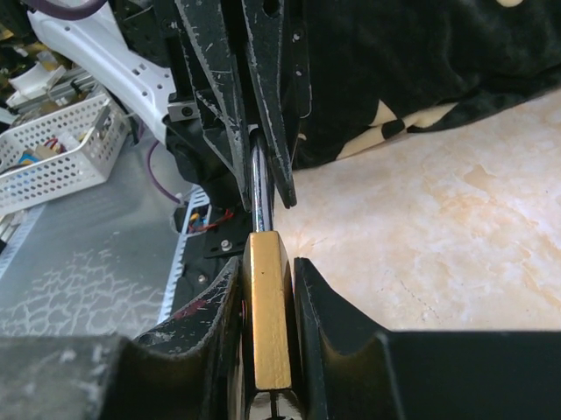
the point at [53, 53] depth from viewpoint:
120 centimeters.
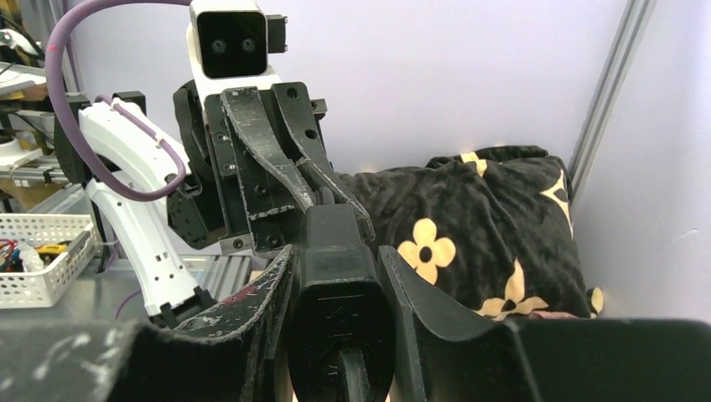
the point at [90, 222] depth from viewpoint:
77 centimeters.
